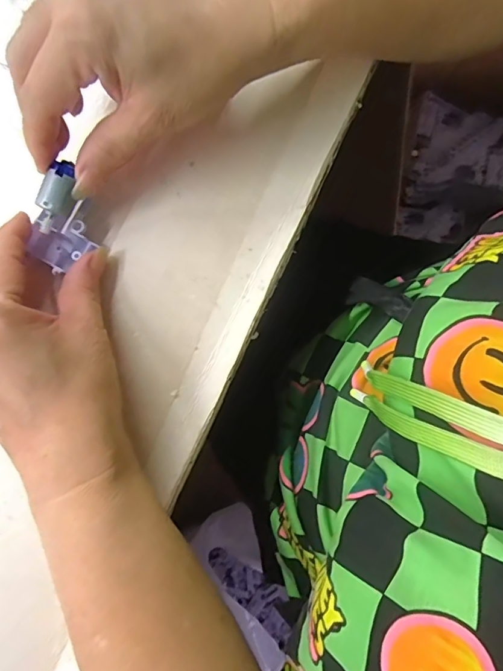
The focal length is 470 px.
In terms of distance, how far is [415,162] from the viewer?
2.867ft

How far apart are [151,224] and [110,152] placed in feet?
0.16

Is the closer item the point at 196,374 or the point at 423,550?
the point at 423,550

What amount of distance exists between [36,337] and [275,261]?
0.13m

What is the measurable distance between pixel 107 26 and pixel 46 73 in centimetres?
3.2

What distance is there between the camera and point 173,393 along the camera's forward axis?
0.26 metres

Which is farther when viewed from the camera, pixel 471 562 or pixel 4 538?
pixel 4 538

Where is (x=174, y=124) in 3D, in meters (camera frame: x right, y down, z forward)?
(-0.036, -0.098, 0.217)

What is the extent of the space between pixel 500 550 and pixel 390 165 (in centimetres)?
73.9

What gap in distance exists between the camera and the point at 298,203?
0.885 ft

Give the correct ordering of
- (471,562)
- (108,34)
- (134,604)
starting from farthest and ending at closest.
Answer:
(134,604) → (108,34) → (471,562)

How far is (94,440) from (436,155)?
0.89 m

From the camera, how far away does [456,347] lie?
0.20m

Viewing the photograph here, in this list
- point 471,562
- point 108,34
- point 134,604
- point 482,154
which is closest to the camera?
point 471,562

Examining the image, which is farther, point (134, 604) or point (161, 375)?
point (161, 375)

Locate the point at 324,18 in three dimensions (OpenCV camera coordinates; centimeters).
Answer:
(3.3, -14.2, 20.9)

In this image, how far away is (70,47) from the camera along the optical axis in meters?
0.19

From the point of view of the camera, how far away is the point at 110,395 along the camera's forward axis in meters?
0.22

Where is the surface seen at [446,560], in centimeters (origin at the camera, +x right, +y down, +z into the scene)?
(7.0, 8.1, 16.8)

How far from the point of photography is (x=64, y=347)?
0.21 meters

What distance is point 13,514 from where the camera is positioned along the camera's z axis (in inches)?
9.75

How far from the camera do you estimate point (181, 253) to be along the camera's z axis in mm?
265
